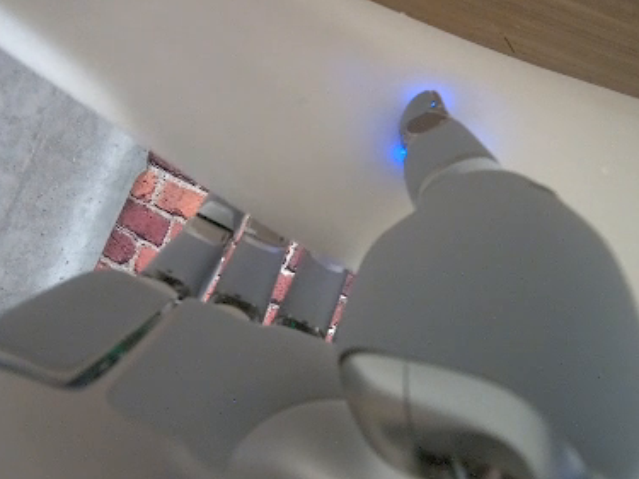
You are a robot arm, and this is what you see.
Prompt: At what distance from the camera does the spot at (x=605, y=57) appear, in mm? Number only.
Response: 281

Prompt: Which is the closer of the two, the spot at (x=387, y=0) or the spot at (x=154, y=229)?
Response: spot at (x=387, y=0)

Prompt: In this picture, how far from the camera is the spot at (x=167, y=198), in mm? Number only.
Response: 783

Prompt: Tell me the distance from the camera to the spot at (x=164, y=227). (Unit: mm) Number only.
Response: 784

